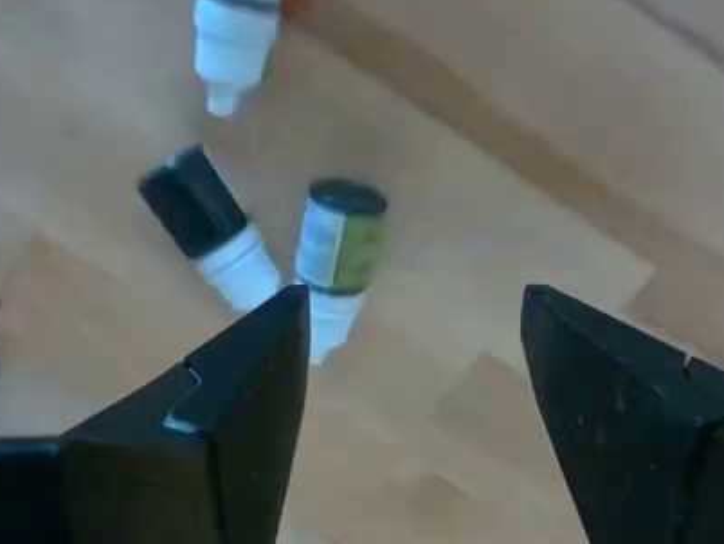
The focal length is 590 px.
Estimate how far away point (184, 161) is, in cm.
13.4
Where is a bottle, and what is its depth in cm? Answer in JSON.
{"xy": [186, 193], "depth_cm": 13.5}
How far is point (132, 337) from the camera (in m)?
0.17
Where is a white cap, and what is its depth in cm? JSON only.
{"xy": [238, 29], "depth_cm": 12.2}
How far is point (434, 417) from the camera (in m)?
0.17
